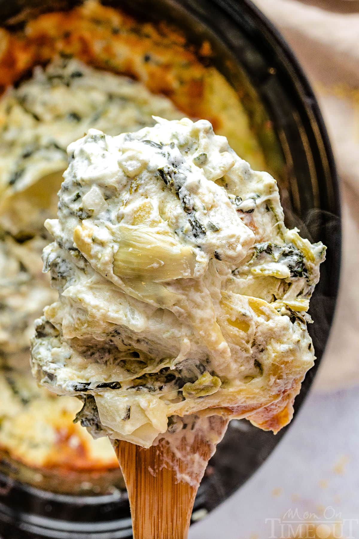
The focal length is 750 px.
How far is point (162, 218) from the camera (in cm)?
22.8
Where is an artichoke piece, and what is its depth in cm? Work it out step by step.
Location: (151, 255)
Edge pixels: (118, 248), (194, 265)
Apparent size = √((194 - 118)² + (265 - 248)²) = 78 px
Physical size ≈ 2.3 cm
Distance = focal length × physical size / apparent size = 750 × 2.3 / 78 = 22.1 cm
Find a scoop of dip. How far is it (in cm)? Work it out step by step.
Location: (172, 287)
Edge pixels: (147, 128), (196, 414)
Apparent size = √((196 - 147)² + (414 - 128)²) = 290 px
Physical size ≈ 9.2 cm
Distance = focal length × physical size / apparent size = 750 × 9.2 / 290 = 23.8 cm
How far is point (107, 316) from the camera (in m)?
0.23
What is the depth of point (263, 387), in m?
0.24
